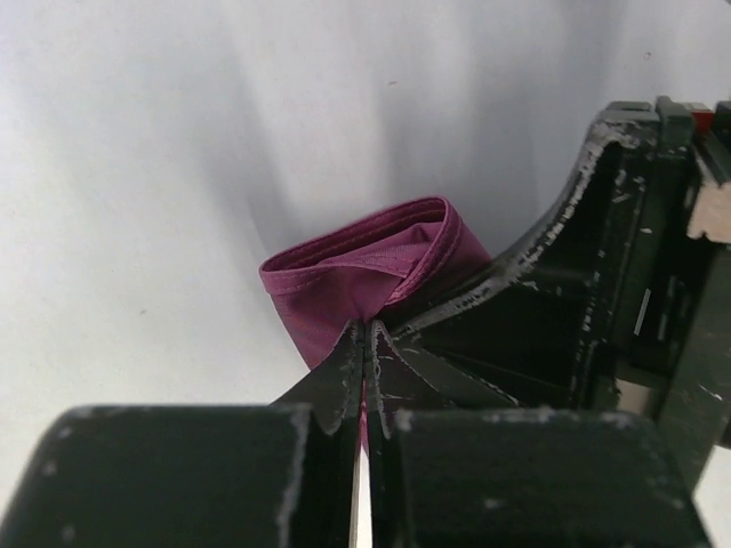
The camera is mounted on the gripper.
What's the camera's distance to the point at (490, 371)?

Close to 12 centimetres.

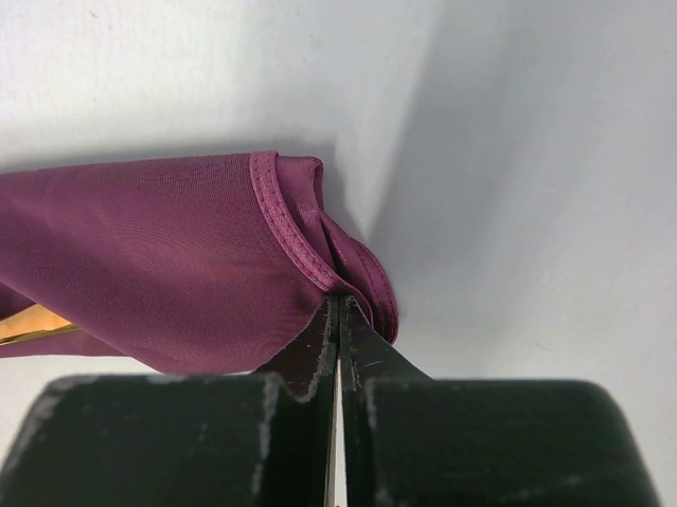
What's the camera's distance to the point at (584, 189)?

Close to 11 centimetres.

